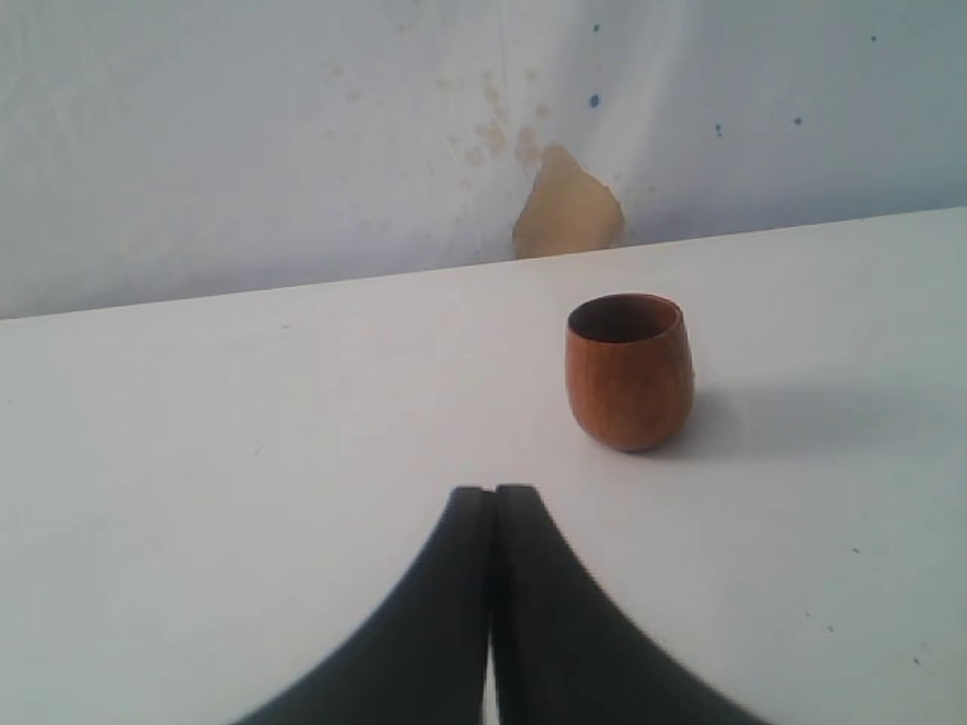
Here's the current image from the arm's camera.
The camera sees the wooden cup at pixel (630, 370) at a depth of 40 cm.
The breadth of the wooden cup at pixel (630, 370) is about 7 cm.
